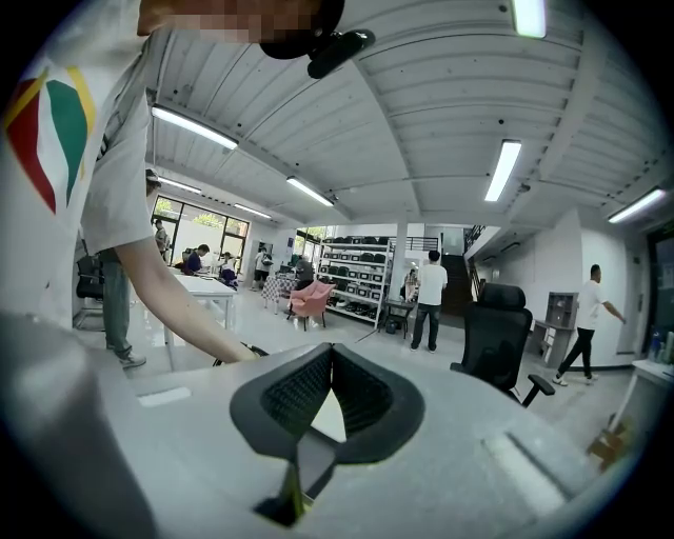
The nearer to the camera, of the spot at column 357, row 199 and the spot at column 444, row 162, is the spot at column 444, row 162.
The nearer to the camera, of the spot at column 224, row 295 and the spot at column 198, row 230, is the spot at column 224, row 295.
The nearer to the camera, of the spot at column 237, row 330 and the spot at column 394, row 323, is the spot at column 237, row 330.
